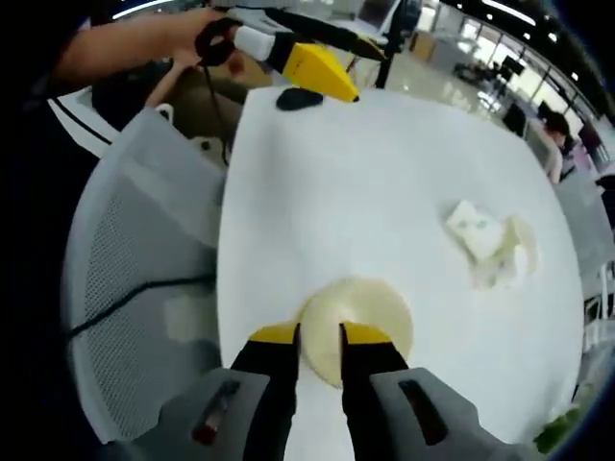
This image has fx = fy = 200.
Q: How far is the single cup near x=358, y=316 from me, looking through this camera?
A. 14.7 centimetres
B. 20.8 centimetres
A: B
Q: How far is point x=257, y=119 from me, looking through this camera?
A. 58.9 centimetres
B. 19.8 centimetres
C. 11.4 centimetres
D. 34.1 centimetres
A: D
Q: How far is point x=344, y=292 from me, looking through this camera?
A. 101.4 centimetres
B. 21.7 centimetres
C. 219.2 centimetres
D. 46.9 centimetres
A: B
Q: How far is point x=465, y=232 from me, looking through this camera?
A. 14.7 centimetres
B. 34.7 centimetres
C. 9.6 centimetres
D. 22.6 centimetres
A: D
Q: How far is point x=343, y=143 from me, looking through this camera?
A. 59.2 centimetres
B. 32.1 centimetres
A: B
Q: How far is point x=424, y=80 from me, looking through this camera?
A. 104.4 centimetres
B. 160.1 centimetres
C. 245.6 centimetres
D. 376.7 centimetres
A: C
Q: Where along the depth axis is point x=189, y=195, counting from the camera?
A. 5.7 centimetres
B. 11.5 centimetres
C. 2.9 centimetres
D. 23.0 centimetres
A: D
